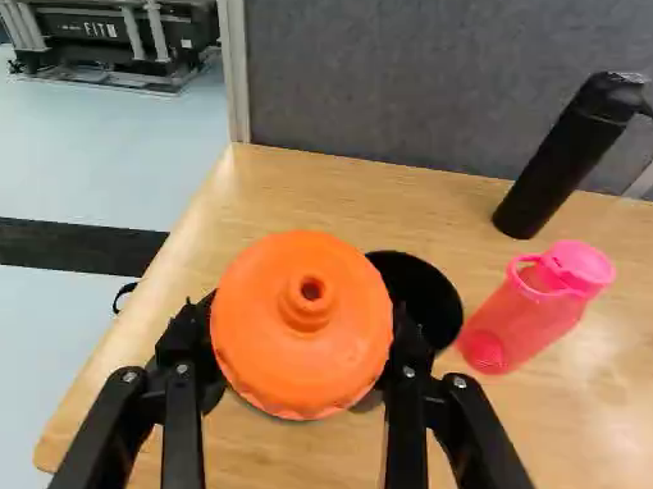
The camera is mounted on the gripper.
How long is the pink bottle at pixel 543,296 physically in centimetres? Looks like 17.4 centimeters.
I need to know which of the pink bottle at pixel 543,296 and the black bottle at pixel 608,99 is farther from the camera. The farther one is the black bottle.
